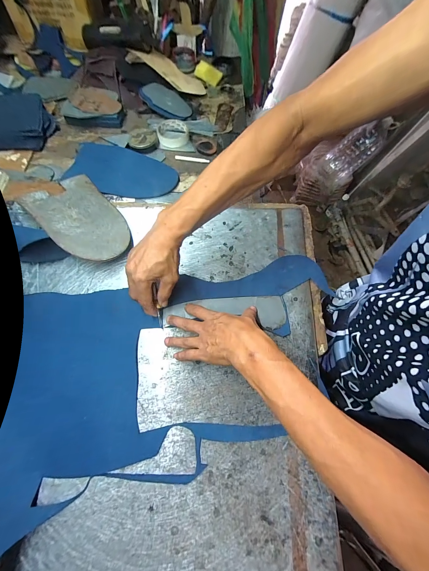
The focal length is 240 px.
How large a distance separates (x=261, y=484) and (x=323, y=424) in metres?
0.190

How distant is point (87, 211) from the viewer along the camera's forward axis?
493 millimetres

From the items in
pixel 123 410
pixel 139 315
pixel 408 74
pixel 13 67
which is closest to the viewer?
pixel 408 74

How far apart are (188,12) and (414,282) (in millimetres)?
1001

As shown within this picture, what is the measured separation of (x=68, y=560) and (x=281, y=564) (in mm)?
266

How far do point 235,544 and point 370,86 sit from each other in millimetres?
536

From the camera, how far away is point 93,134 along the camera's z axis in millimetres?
643

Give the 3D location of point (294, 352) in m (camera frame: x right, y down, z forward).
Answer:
(0.135, 0.113, 0.398)

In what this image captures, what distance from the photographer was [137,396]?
1.216ft

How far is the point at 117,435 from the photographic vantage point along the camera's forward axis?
350 millimetres

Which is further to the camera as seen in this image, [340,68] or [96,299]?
[96,299]

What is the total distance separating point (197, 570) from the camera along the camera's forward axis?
294 millimetres

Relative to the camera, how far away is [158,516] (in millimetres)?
315

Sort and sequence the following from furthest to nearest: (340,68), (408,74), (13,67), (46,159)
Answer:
(13,67), (46,159), (340,68), (408,74)

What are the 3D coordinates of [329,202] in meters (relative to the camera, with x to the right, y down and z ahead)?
(0.782, -0.561, 1.600)

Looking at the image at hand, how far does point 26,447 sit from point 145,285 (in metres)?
0.277

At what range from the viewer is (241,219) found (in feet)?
1.636

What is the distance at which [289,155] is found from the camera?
31.9 cm

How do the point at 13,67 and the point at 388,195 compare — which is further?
the point at 388,195

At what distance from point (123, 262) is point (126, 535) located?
1.348 ft

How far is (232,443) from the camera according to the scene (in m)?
0.348

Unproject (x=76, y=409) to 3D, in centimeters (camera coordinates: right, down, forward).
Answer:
(-21.5, 19.3, 36.7)
